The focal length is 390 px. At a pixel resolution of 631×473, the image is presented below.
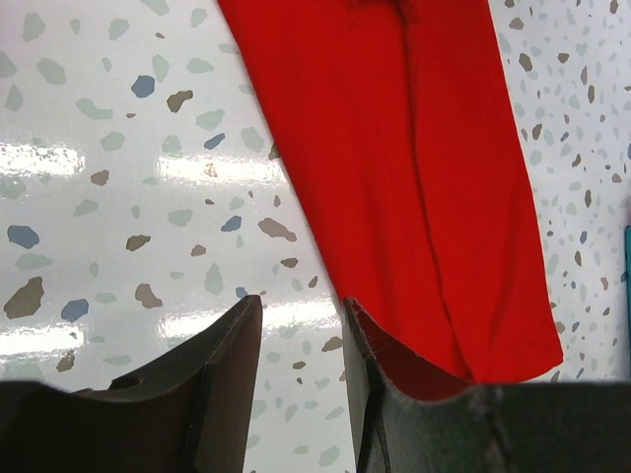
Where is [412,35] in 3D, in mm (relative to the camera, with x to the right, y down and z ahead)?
(76, -171, 321)

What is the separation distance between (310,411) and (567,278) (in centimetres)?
32.9

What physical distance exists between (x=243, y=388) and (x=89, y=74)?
0.724 ft

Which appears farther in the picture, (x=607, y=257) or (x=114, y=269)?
(x=607, y=257)

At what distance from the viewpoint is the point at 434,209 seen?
338mm

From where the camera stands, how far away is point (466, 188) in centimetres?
35.4

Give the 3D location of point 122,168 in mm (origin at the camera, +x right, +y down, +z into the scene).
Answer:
(-125, -44, 239)

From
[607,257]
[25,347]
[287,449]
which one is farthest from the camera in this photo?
[607,257]

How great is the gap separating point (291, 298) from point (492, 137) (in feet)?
0.802

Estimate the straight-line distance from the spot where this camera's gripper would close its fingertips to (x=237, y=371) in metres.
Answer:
0.052

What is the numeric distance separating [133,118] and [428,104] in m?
0.234

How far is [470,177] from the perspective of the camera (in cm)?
35.5

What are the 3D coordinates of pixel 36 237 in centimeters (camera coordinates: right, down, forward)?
(-16.6, -0.1, 22.1)

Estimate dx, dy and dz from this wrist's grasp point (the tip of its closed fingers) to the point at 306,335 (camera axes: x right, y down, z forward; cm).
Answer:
(-0.4, 4.9, 14.8)

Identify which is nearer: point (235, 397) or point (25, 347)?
point (235, 397)

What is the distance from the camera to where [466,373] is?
13.98 inches

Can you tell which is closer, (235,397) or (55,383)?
(235,397)

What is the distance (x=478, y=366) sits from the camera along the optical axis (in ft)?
1.165

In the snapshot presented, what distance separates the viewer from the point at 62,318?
0.228 m

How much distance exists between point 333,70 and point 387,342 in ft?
0.820

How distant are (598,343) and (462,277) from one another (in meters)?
0.251

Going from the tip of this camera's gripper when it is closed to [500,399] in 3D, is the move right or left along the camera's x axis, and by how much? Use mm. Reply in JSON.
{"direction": "right", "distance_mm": 23}

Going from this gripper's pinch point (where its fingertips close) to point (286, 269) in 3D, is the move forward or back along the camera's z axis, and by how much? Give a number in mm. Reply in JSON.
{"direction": "forward", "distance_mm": 139}

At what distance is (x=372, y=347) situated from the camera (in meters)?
0.093

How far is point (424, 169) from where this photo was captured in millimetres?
332

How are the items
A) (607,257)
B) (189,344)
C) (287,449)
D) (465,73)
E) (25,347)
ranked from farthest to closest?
(607,257) > (465,73) > (287,449) > (25,347) > (189,344)

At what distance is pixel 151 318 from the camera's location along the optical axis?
249mm
